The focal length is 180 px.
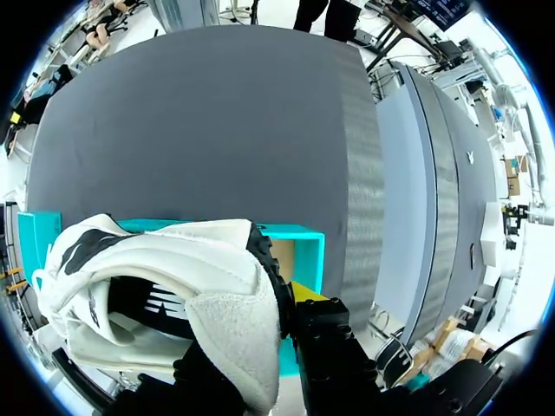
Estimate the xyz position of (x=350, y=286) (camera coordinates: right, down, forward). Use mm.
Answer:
(194, 192, 421)

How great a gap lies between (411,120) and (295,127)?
609mm

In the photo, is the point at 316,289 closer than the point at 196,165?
Yes

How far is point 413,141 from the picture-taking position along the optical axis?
578 millimetres

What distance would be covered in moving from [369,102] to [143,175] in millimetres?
643

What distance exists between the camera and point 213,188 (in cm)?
36.6

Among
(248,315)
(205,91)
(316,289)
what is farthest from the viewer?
(205,91)

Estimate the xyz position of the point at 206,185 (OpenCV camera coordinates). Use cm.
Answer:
(-14.5, -5.8, 36.4)

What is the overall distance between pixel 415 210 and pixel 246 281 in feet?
2.598

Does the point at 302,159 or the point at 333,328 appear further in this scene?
the point at 302,159

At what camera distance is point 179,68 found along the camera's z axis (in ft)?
1.114

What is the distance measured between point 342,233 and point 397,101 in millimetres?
749

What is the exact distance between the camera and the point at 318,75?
39.9 centimetres

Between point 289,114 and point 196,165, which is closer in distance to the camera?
point 196,165

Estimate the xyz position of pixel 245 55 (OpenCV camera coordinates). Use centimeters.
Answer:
(-8.4, -43.7, 36.7)

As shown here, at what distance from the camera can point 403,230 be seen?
669 mm

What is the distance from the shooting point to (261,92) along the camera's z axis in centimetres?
37.6

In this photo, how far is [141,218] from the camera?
338mm

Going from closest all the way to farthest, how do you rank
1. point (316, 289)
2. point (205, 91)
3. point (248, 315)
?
point (248, 315) → point (316, 289) → point (205, 91)

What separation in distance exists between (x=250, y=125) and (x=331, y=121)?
0.661 feet

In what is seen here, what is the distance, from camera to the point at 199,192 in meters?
0.361

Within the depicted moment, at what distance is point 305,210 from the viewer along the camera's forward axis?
1.296 feet

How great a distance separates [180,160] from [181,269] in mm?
362
